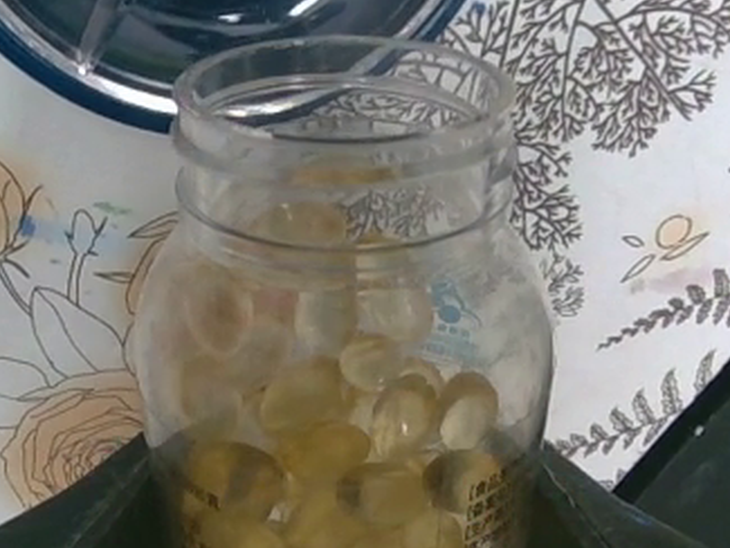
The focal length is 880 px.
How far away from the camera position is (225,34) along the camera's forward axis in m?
0.120

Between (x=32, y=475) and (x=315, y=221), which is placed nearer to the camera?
(x=315, y=221)

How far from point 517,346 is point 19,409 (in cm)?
9.8

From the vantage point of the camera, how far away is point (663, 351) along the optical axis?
0.189 m

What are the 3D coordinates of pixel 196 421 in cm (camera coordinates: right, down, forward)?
(-1.9, 1.6, 9.7)

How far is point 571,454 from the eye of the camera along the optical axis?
19.9cm

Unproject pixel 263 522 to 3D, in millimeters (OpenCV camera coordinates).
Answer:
(-11, 28, 96)

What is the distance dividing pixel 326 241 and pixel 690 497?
176mm

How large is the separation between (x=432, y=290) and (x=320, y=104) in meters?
0.029

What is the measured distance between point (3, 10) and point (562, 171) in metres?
0.095

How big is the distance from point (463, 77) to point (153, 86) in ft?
0.135

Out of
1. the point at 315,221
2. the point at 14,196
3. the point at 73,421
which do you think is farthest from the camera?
the point at 73,421

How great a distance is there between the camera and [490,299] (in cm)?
9.3

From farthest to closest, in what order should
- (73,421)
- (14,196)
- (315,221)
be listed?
(73,421) > (14,196) > (315,221)

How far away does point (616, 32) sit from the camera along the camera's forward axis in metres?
0.147

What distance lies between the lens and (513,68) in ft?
0.478

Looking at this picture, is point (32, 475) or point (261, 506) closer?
point (261, 506)

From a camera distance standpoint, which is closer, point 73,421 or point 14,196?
point 14,196

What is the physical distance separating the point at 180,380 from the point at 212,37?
49 mm

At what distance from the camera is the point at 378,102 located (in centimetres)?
10.4

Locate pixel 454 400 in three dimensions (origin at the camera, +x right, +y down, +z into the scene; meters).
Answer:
(0.009, 0.013, 0.092)

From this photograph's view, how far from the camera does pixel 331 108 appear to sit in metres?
0.105

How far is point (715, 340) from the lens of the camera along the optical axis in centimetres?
19.1
